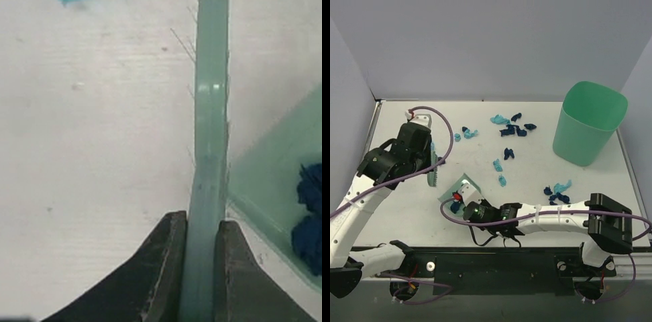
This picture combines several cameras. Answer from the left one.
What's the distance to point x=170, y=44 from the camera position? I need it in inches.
The depth of point x=170, y=44 is 15.6 in.

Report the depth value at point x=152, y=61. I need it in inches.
The distance from the camera to point x=152, y=61 is 15.8 in.

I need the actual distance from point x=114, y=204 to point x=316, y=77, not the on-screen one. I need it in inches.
Measured in 3D, the distance from point x=114, y=204 to point x=316, y=77 is 7.1 in.

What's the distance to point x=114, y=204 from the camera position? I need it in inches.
Measured from the camera, point x=114, y=204 is 16.3 in away.

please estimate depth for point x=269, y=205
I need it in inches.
In camera coordinates, point x=269, y=205 has a depth of 15.1 in.

